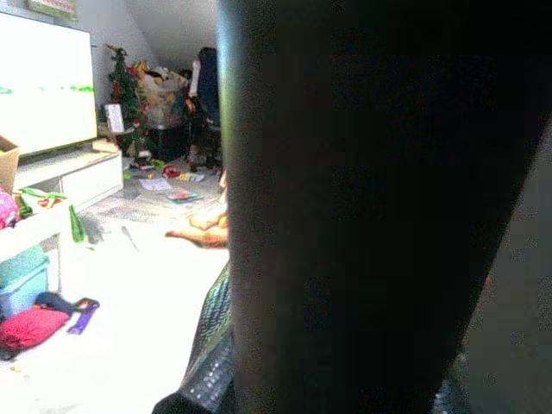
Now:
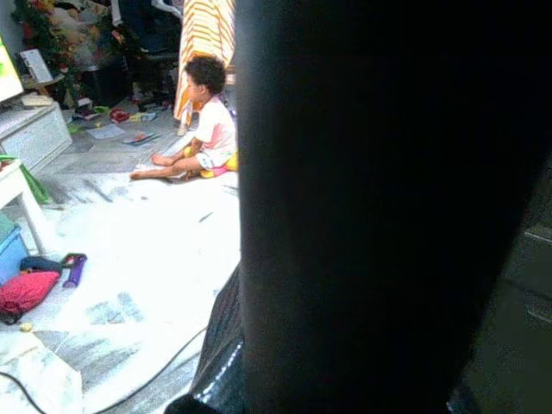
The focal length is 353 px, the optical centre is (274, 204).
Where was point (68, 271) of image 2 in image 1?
[78, 315]
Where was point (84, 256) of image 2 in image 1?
[98, 304]
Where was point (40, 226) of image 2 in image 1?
[68, 264]
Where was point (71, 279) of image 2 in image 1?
[77, 325]
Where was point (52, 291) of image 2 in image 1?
[55, 334]
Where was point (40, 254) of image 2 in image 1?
[58, 291]
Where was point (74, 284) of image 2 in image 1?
[79, 331]
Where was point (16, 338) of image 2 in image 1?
[4, 376]
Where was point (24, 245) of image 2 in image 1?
[47, 280]
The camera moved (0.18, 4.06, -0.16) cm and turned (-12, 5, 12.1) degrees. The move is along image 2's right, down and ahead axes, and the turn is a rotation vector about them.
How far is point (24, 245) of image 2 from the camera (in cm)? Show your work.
Same point in image 1: (47, 280)
Lens distortion: small
With the camera's turn undone = (47, 280) rotated by (12, -5, -12.1) degrees = (25, 257)
Shift in y = 257 − 245 = 12 px
Pixels from centre = 257 − 204 = 53 px
Depth = (focal length × move down − pixels from centre × move ahead) / shift = (353 × 4.06 − 53 × (-0.16)) / 12 = (1433.18 − (-8.48)) / 12 = 1441.66 / 12 = 120.1 cm
